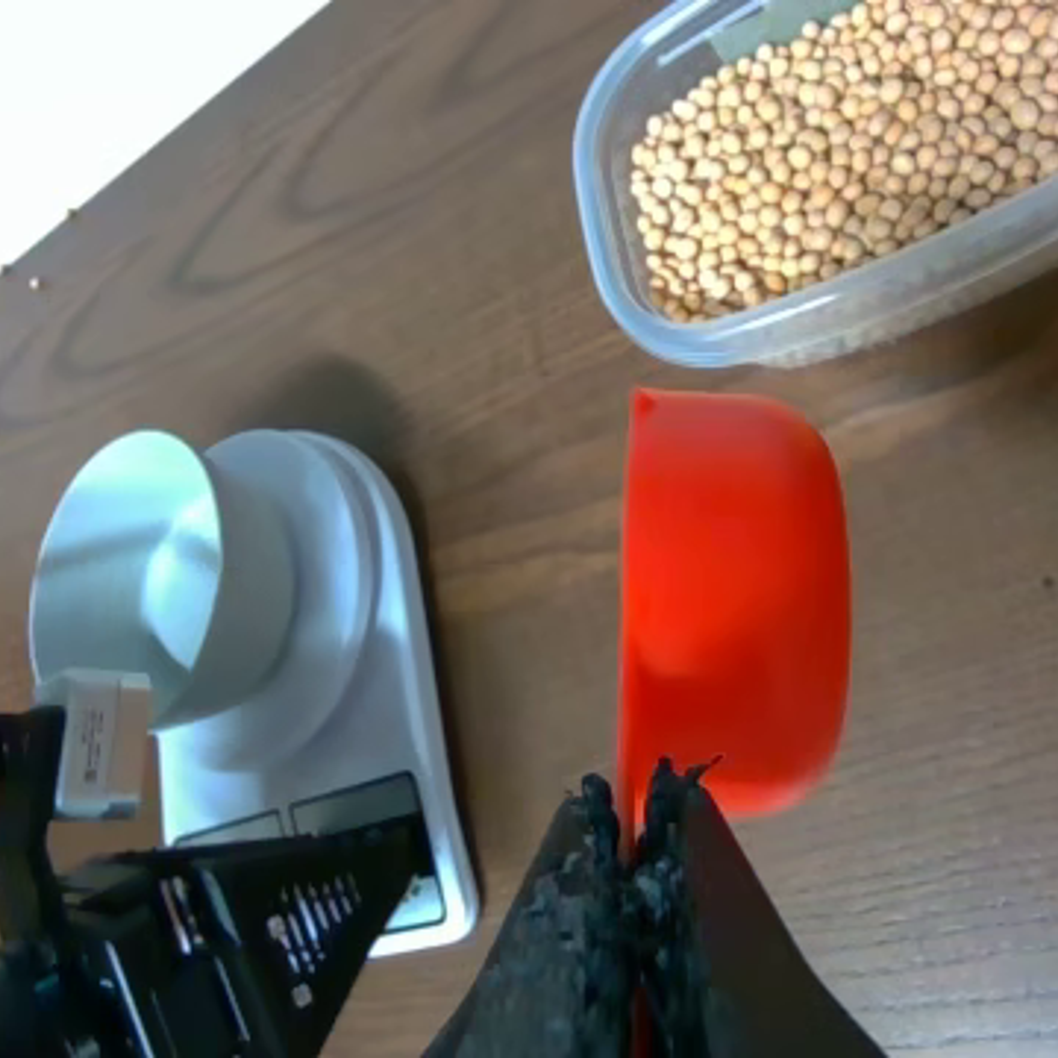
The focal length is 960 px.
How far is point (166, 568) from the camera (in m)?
0.409
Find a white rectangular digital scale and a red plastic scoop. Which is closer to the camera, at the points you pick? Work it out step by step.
White rectangular digital scale: pixel (368, 677), depth ≈ 36.5 cm
Red plastic scoop: pixel (739, 589), depth ≈ 11.1 cm
Comparison: 11.1 < 36.5
Closer: red plastic scoop
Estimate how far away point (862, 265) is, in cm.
24.1
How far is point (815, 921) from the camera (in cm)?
28.8
